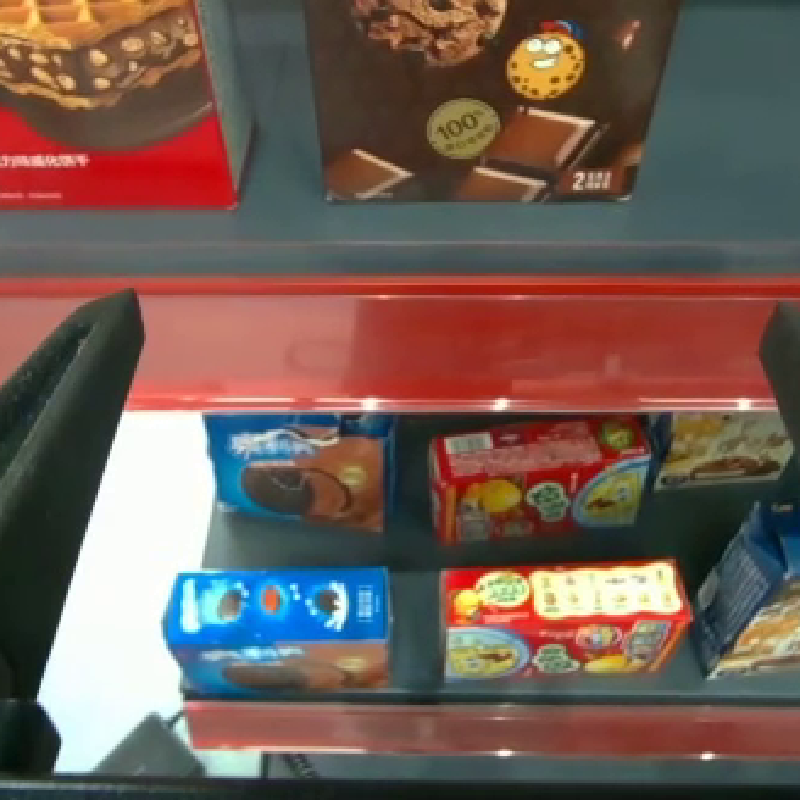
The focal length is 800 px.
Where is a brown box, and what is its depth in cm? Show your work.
Position in the image: (489, 23)
Opposite edges: (313, 62), (664, 62)
Size in the image = 664 - 313 = 351 px
Actual size: about 9.0 cm
Distance = focal length * actual size / size in the image = 800 * 9.0 / 351 = 20.5 cm
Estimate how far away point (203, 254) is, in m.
0.23
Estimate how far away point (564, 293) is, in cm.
22.3
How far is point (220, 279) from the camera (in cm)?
23.1
